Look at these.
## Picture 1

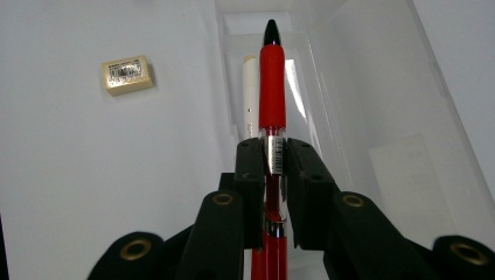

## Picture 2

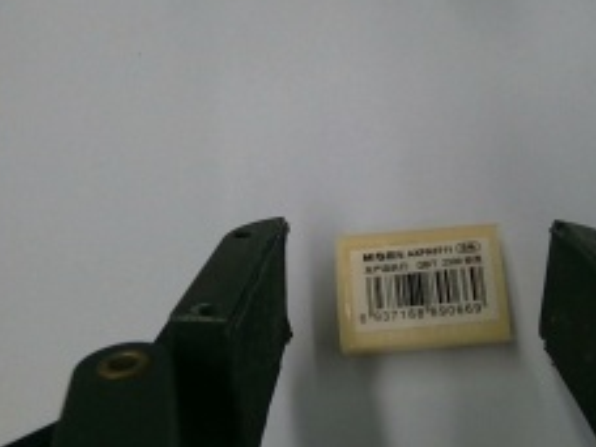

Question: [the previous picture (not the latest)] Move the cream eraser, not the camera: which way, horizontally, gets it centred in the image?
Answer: right

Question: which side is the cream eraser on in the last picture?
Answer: right

